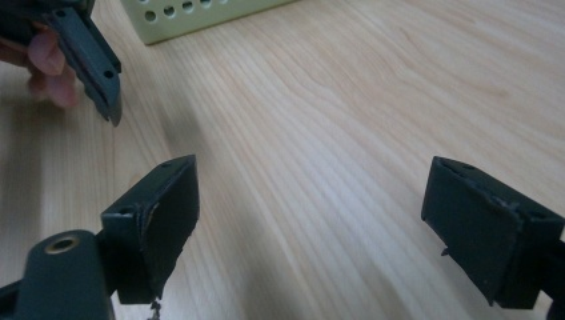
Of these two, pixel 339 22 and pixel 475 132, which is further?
pixel 339 22

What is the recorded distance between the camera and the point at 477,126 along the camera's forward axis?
0.561 ft

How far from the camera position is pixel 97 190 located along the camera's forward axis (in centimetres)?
15.4

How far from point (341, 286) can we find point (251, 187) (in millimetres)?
64

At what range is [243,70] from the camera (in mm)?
213

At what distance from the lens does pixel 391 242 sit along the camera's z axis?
13.1 cm

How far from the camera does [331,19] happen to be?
0.253 m

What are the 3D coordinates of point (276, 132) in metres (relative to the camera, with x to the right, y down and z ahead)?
(-0.003, -0.016, 0.174)

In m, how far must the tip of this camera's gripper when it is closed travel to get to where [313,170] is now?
0.045

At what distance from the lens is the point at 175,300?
11.9 centimetres

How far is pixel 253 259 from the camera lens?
0.422 feet

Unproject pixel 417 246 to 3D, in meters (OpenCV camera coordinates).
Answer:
(0.061, 0.039, 0.129)

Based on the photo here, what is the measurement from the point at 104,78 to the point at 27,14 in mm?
47

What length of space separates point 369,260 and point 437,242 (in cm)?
3.3

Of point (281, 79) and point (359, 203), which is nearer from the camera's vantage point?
point (359, 203)

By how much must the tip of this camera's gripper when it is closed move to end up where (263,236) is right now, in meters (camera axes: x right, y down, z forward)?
(-0.018, 0.029, 0.023)

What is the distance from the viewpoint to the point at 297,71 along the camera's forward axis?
8.27 inches

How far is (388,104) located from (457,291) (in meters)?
0.112

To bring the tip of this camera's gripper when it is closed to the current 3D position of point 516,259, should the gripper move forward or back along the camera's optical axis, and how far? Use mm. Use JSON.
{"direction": "back", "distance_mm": 52}

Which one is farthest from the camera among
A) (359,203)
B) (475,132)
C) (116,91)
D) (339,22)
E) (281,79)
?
(339,22)

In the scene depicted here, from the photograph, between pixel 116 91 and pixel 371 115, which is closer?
pixel 116 91

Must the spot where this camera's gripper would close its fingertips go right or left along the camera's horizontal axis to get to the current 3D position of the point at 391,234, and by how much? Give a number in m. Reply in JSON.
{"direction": "right", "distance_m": 0.041}

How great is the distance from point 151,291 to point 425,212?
0.079 meters

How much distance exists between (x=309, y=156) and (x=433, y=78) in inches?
4.37

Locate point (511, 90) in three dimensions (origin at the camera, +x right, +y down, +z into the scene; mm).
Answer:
(151, -46, 189)

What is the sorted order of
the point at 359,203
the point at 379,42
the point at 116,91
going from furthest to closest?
the point at 379,42 → the point at 359,203 → the point at 116,91

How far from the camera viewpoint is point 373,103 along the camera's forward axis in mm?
186
